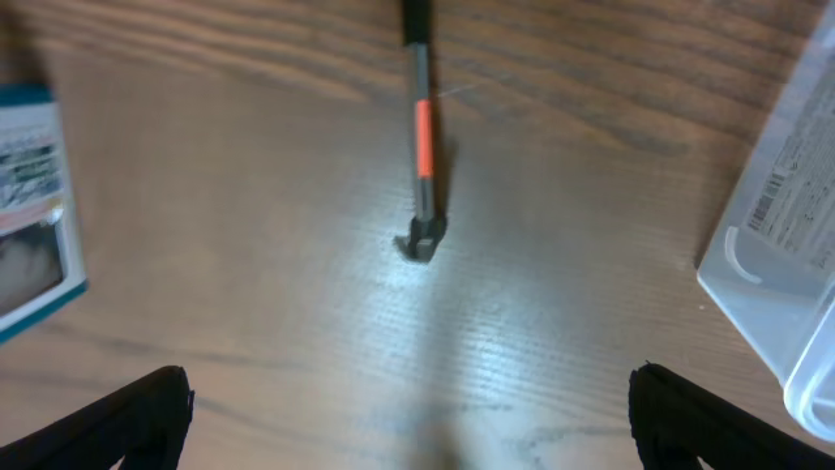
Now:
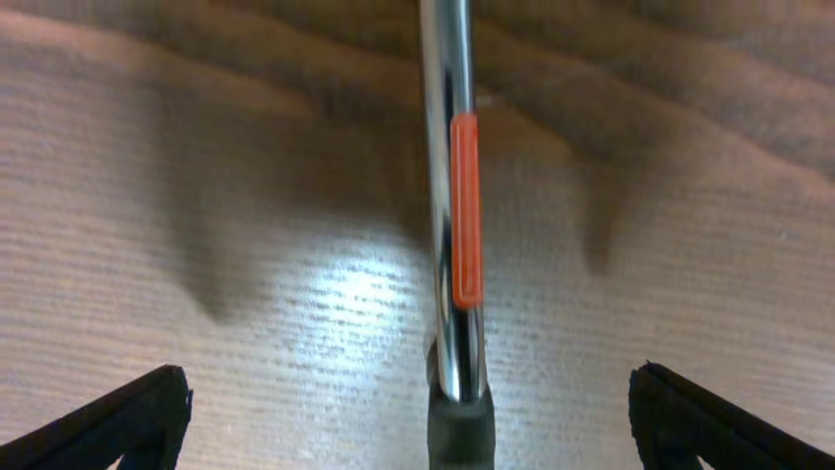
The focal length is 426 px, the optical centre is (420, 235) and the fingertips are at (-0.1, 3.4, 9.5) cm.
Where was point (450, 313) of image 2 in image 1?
[418, 180]
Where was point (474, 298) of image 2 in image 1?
[426, 176]
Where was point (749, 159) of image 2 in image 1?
[570, 124]
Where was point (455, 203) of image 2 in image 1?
[419, 136]
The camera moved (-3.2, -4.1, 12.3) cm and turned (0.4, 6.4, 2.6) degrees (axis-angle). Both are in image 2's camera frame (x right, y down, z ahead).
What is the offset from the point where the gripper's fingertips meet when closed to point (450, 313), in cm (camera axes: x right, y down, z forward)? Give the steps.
Same point in image 1: (418, 180)
Lens distortion: small
Without the rotation = (418, 180) rotated by (-0.4, -6.4, -2.6) degrees = (368, 184)
Shift in y = 184 - 313 = -129 px
Pixels from centre = 184 - 235 = -51 px
Depth = (focal length * move down - pixels from centre * move ahead) / shift = (426 * (-4.1) - (-51) * 12.3) / (-129) = (-1746.6 - (-627.3)) / (-129) = -1119.3 / (-129) = 8.7 cm
Right of the camera = (x - centre x) * depth / focal length = (450 - 420) * 8.7 / 426 = 0.6 cm
Down from the camera = (y - centre y) * depth / focal length = (313 - 235) * 8.7 / 426 = 1.6 cm
Offset = (right, down, depth) - fingertips = (0.6, 1.6, 8.7) - (-0.1, 3.4, 9.5) = (0.7, -1.8, -0.8) cm
Between the fingers? no
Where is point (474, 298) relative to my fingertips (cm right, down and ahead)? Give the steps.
Same point in image 1: (426, 176)
Lens distortion: small
Without the rotation = (426, 176) rotated by (-0.4, -6.4, -2.6) degrees = (376, 180)
Shift in y = 180 - 298 = -118 px
Pixels from centre = 180 - 235 = -55 px
Depth = (focal length * move down - pixels from centre * move ahead) / shift = (426 * (-4.1) - (-55) * 12.3) / (-118) = (-1746.6 - (-676.5)) / (-118) = -1070.1 / (-118) = 9.1 cm
Right of the camera = (x - centre x) * depth / focal length = (474 - 420) * 9.1 / 426 = 1.2 cm
Down from the camera = (y - centre y) * depth / focal length = (298 - 235) * 9.1 / 426 = 1.3 cm
Offset = (right, down, depth) - fingertips = (1.2, 1.3, 9.1) - (-0.1, 3.4, 9.5) = (1.3, -2.1, -0.4) cm
Between the fingers? no
